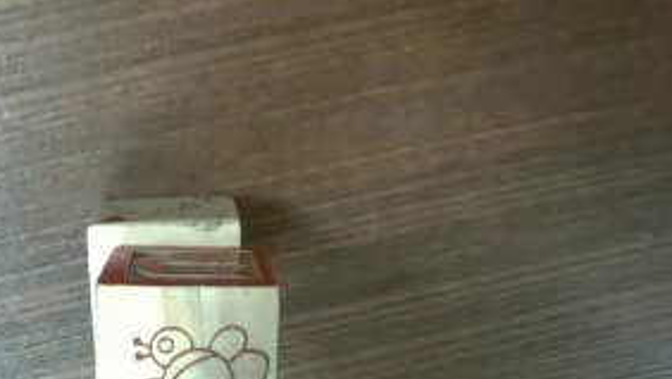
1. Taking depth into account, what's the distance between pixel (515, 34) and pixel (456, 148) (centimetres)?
3.0 centimetres
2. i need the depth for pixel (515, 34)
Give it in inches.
7.4 inches
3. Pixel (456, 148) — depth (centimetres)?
19.0 centimetres
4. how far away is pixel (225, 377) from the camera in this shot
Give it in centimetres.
11.5 centimetres
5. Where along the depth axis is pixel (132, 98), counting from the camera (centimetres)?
17.5 centimetres
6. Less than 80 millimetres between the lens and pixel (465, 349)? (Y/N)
N
